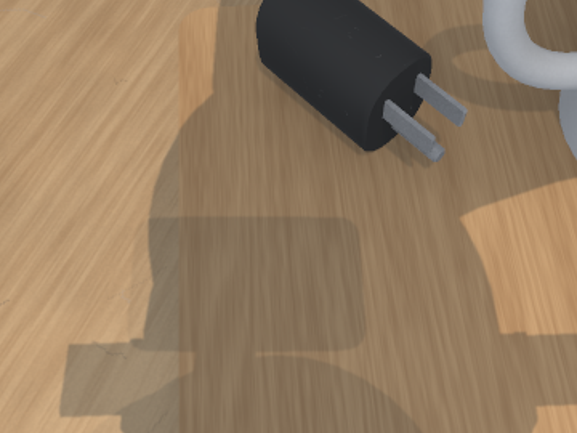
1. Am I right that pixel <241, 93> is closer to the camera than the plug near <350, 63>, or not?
No
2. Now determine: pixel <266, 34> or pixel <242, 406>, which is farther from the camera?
Pixel <266, 34>
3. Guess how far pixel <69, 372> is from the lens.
About 15.0cm
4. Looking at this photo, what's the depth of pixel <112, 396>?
About 14.6cm
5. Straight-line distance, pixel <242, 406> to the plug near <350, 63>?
About 9.1cm
